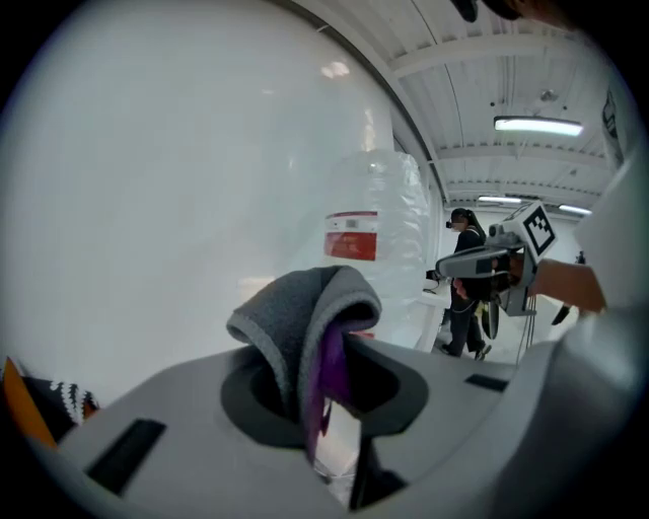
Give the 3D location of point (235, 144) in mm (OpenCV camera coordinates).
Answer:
(-288, -376, 388)

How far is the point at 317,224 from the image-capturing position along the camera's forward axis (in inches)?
25.65

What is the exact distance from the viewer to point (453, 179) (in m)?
2.556

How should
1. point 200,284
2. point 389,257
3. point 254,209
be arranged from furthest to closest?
point 254,209, point 200,284, point 389,257

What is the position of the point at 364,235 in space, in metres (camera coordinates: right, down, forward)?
(0.082, -0.048, 0.301)

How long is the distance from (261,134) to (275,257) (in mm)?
459

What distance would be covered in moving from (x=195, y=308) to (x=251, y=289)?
191 millimetres

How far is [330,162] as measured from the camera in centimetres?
66.3

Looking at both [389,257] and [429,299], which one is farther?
[429,299]

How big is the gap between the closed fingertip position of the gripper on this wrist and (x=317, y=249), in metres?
0.564

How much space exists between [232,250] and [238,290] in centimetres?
13.1

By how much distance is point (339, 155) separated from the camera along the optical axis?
70.1 cm

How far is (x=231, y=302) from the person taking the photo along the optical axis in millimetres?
443

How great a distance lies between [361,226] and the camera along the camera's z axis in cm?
30.2

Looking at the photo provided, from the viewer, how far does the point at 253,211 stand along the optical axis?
0.466m

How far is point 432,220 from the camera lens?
268.5 cm

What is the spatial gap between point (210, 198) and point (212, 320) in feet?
1.235

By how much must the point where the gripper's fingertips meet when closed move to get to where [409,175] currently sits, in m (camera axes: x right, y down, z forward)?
(0.181, -0.240, 0.181)

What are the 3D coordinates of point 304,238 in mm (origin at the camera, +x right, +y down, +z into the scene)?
(-79, -84, 614)

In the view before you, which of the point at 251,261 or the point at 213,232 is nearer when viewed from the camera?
the point at 213,232

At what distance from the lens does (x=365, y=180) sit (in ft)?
0.993

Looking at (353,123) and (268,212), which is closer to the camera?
(268,212)

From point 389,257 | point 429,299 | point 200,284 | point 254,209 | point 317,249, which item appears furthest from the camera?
point 429,299

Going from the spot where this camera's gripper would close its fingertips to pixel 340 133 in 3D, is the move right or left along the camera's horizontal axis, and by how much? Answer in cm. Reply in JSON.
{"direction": "right", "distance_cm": 7.9}

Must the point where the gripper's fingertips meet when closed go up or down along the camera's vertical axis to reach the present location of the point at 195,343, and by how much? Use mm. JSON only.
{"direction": "down", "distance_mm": 210}

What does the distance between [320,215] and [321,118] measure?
509 millimetres

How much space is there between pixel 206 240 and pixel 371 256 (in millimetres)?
448
